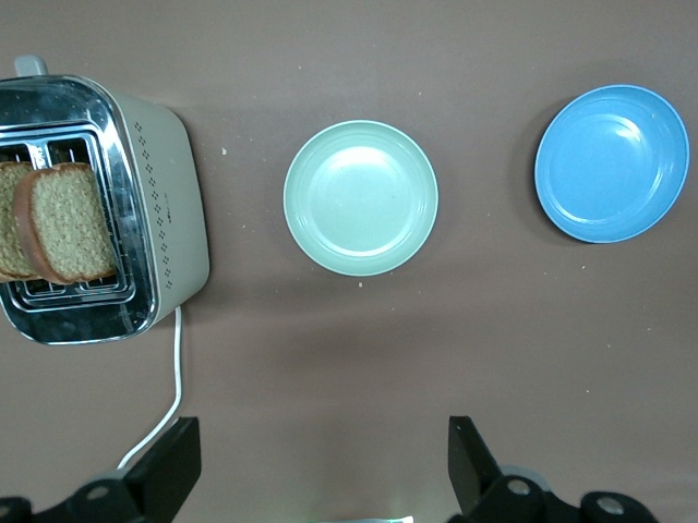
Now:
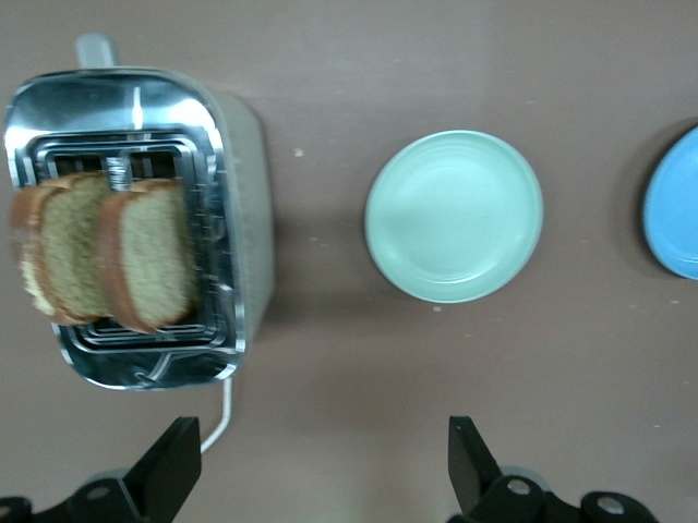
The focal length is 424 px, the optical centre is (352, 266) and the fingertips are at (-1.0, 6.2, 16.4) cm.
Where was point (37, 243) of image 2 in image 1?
out of view
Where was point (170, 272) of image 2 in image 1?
[87, 237]
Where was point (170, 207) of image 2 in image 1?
[86, 185]
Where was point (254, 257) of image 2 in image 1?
[170, 231]
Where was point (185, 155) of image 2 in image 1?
[94, 141]
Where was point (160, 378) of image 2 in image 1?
[86, 332]
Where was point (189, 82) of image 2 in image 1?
[92, 83]
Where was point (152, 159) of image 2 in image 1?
[73, 149]
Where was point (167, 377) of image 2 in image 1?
[92, 330]
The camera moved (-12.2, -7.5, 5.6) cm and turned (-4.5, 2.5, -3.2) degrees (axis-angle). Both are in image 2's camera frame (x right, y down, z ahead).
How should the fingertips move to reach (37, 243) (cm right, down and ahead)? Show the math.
Same point in image 1: out of view, so can't triangulate
Estimated depth ≈ 26.5 cm
Right of the camera ≈ -19.9 cm
Down from the camera ≈ -1.4 cm
Offset = (right, down, depth) - fingertips = (-19.9, -1.4, 26.5) - (-1.0, 6.2, 16.4) = (-18.9, -7.6, 10.1) cm
Is that point where the fingertips would close? no
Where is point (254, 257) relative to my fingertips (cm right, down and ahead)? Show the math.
Same point in image 1: (170, 231)
Lens distortion: small
Without the rotation = (170, 231) rotated by (4.5, -2.5, 3.2) degrees = (149, 185)
Parallax in x = 149 - 254 = -105 px
Pixels from centre = 149 - 352 = -203 px
Depth = (focal length · move right - pixels from centre · move ahead) / parallax = (424 · (-12.2) - (-203) · 5.6) / (-105) = (-5172.8 - (-1136.8)) / (-105) = -4036 / (-105) = 38.4 cm
Right of the camera = (x - centre x) · depth / focal length = (254 - 352) · 38.4 / 424 = -8.9 cm
Down from the camera = (y - centre y) · depth / focal length = (257 - 266) · 38.4 / 424 = -0.8 cm
Offset = (right, down, depth) - fingertips = (-8.9, -0.8, 38.4) - (-1.0, 6.2, 16.4) = (-7.9, -7.0, 22.0) cm
Is that point where the fingertips would close? no
